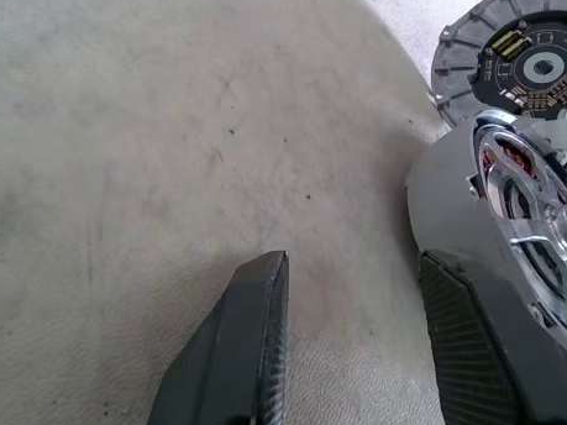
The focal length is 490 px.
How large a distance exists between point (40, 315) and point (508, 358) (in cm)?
7.2

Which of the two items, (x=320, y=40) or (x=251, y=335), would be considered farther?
(x=320, y=40)

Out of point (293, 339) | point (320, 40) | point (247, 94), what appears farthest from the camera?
point (320, 40)

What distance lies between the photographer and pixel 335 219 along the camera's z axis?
0.434 feet

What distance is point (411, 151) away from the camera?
175 millimetres

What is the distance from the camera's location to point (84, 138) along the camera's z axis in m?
0.101

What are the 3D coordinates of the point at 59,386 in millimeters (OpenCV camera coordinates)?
(-34, 26, 74)

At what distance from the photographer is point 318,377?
0.105 meters

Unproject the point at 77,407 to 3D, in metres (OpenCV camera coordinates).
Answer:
(-0.031, 0.029, 0.074)

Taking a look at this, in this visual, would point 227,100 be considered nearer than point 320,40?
Yes

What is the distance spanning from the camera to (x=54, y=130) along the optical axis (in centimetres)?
9.8

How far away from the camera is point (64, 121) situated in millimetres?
100

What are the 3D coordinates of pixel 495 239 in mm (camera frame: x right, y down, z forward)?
(58, 7, 130)

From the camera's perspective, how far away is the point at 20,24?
104mm

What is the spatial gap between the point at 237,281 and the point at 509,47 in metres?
0.170

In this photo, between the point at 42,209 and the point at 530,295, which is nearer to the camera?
the point at 42,209

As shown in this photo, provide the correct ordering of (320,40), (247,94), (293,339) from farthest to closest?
1. (320,40)
2. (247,94)
3. (293,339)

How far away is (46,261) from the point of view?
3.36 inches

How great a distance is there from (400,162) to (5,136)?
118 mm

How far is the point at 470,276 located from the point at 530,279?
0.051m

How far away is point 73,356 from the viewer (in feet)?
0.251

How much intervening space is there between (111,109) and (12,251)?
0.131 ft

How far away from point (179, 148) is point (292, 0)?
9.4 cm
